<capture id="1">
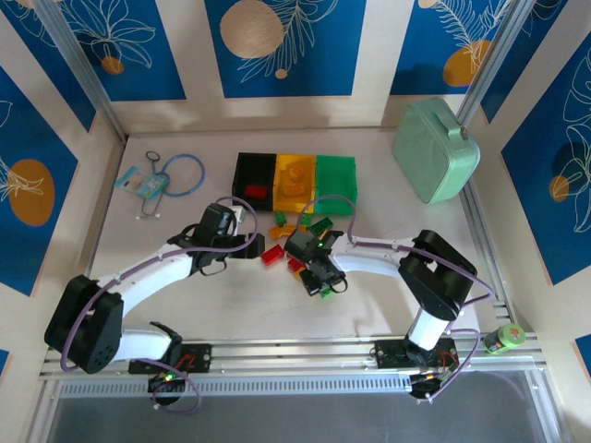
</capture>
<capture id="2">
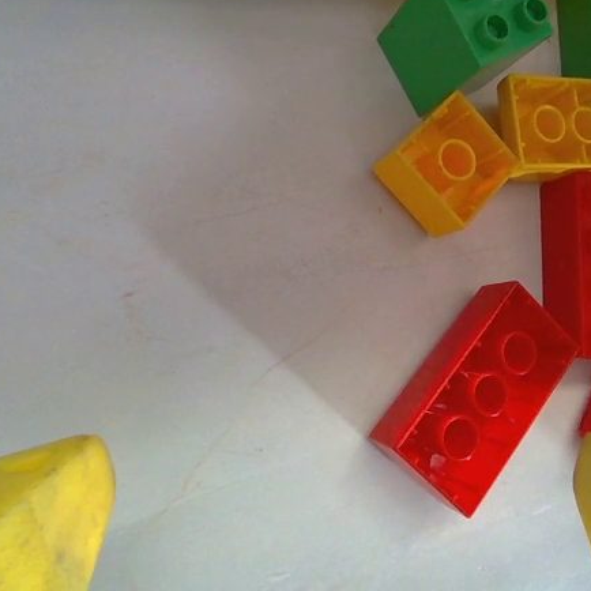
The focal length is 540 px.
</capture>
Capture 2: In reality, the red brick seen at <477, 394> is 0.036 meters wide.
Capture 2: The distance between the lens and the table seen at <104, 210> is 0.150 meters.
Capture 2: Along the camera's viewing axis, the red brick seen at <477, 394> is 0.158 meters out.
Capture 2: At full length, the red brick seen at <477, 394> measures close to 0.063 meters.
